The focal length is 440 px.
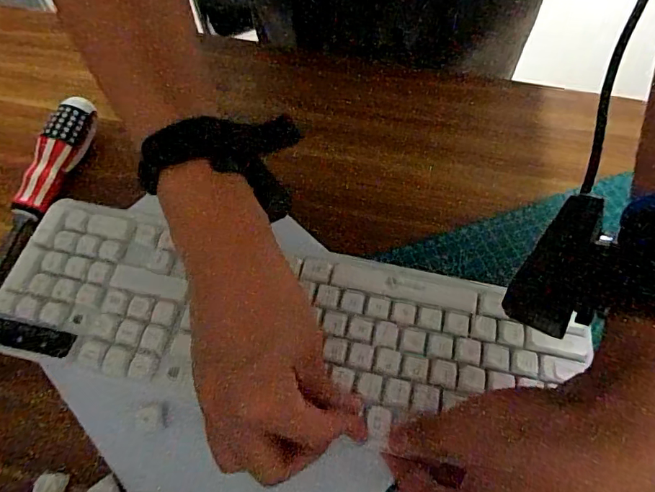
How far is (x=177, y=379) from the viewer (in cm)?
30.5

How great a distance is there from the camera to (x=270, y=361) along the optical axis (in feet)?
0.844

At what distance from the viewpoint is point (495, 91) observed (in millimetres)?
417

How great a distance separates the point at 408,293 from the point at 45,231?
293mm

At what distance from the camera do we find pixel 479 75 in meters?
0.418

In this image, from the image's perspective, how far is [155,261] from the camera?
0.340m

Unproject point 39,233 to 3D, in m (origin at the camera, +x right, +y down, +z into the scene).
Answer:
(-0.231, -0.010, 0.356)

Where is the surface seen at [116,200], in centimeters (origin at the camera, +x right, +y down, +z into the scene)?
(-19.2, -4.1, 40.1)

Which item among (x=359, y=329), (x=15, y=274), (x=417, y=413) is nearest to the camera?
(x=417, y=413)

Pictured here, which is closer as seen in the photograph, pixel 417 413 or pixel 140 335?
pixel 417 413

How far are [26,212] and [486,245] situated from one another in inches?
14.81

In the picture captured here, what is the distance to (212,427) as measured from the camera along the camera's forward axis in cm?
25.0

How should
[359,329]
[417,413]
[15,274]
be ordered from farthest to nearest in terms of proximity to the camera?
[15,274], [359,329], [417,413]

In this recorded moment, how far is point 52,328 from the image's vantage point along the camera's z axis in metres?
0.317

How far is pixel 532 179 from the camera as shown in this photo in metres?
0.376

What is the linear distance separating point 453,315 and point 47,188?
13.48 inches

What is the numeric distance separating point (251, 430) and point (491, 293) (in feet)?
0.619

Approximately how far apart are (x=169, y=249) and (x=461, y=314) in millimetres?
228

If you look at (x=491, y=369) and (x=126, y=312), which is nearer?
(x=491, y=369)

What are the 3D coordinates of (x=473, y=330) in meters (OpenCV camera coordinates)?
(0.103, 0.060, 0.307)

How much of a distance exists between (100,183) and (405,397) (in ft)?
1.037

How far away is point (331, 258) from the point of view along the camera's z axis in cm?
33.8
